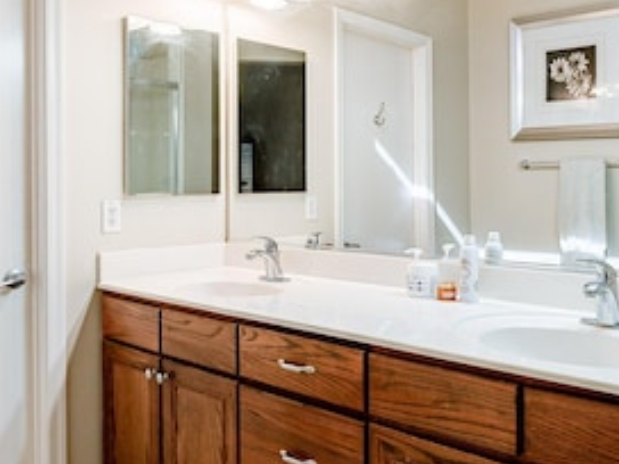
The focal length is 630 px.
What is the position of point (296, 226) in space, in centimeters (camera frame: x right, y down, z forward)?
(-3, -3, 247)

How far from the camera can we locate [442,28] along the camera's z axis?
193cm

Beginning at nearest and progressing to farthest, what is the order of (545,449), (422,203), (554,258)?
(545,449) → (554,258) → (422,203)

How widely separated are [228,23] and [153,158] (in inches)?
26.7

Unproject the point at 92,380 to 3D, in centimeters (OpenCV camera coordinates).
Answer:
(-75, 52, 235)

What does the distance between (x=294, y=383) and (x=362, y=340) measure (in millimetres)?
272

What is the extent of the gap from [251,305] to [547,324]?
2.65 ft

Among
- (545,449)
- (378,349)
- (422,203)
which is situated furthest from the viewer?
(422,203)

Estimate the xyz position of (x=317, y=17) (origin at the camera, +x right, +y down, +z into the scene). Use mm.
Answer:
(41, -826, 2340)

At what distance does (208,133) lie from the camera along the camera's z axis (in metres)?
2.58

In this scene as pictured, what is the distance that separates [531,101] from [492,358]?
0.84 metres

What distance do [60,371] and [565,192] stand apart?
1.75 meters

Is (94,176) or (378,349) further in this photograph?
(94,176)

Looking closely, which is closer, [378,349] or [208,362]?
[378,349]

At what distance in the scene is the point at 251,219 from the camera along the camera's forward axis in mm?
2629

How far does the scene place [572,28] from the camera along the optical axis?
1621 mm

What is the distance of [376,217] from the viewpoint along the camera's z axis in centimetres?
217

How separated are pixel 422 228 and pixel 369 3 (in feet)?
2.71

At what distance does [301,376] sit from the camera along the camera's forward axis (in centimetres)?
160

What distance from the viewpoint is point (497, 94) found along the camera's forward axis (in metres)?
1.79

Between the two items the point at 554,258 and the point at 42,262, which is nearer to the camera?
the point at 554,258

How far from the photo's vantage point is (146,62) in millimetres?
2383

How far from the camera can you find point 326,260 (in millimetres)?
2328
